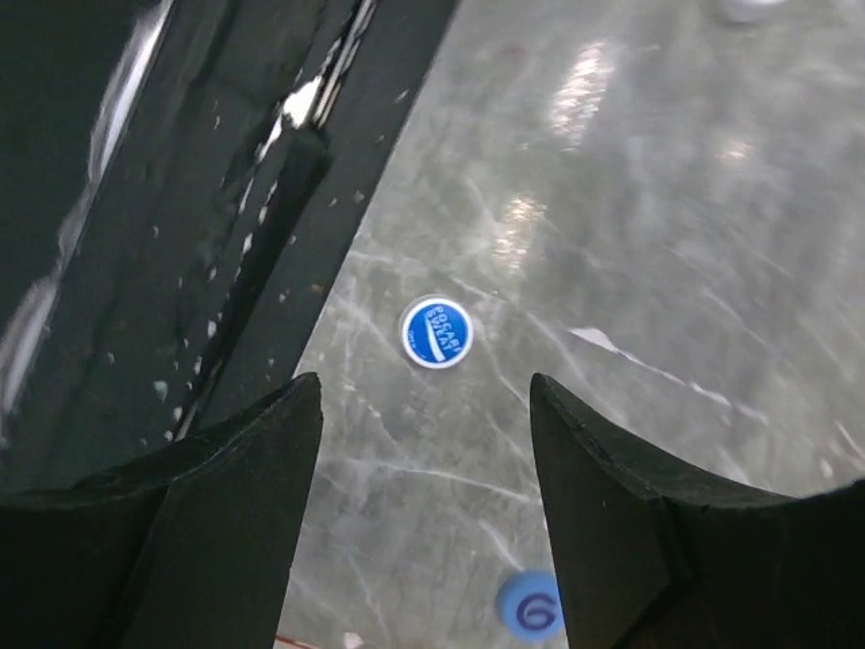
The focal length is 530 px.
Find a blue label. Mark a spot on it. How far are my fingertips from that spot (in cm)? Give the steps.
Where the fingertips would meet: pixel (423, 387), depth ~ 14.9 cm
Blue label: pixel (437, 334), depth ~ 23.0 cm
Ahead = object depth - fingertip depth = 23.0 - 14.9 = 8.1 cm
Right of the fingertips ~ 0.3 cm
Down from the fingertips ~ -1.3 cm
Straight-line distance = sqrt(ahead**2 + right**2 + down**2) = sqrt(8.1**2 + 0.3**2 + (-1.3)**2) = 8.2 cm
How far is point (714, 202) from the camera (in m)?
0.237
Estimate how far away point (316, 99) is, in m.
0.215
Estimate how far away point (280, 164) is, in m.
0.215
